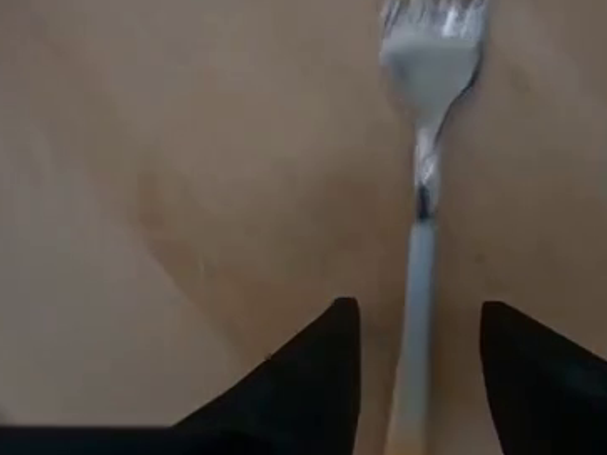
What's the additional depth of the spot at pixel [163, 176] compared with the spot at pixel [345, 313]? Round it. Reply in plain English.
It's 3 cm deeper.

distance from camera to the spot at pixel [153, 64]? Round it. Reply in plain English.
That's 13 cm.

From where this photo was taken, how far away is the spot at pixel [154, 86]? Round it. Reply in plain English.
It's about 13 cm away.

How far is the spot at pixel [136, 194] from where the picture was taken? Round it. Reply in plain English.
13 cm, roughly.

The fork seen at [420, 184] is how far from the camera? Round it. Reply in plain English.
Approximately 12 cm.

Could you estimate how far the spot at pixel [12, 114] is from the camera? Round it. Reply in plain English.
About 13 cm.

